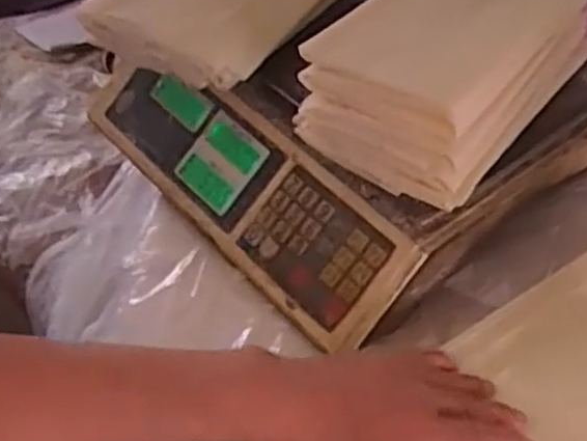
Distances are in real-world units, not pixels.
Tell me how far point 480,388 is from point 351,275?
121 mm

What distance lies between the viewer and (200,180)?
626 mm

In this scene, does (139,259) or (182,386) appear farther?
(139,259)

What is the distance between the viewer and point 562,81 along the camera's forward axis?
1.954 feet

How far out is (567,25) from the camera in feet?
1.92

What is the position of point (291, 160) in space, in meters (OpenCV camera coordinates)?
(-0.001, -0.045, 0.585)

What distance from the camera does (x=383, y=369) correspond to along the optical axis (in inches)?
17.01

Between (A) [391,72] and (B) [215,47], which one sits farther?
(B) [215,47]

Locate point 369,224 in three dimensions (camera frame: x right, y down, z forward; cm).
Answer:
(5.3, 0.3, 54.5)

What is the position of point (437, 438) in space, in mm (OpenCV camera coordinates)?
(77, 116, 415)

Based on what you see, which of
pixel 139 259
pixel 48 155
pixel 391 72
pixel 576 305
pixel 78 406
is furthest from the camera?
pixel 48 155

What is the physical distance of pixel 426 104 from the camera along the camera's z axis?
448 millimetres

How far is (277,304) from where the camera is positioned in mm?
563

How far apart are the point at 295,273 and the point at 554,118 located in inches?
8.99

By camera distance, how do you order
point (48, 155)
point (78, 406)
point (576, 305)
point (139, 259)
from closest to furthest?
point (78, 406), point (576, 305), point (139, 259), point (48, 155)

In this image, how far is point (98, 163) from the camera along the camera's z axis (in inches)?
31.15

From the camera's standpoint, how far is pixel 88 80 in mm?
877

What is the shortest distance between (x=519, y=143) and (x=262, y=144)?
194 mm

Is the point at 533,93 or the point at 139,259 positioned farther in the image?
the point at 139,259

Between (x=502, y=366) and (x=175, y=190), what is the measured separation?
286 mm

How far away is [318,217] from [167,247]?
12.3cm

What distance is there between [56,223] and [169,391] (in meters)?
0.35

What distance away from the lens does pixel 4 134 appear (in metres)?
0.82
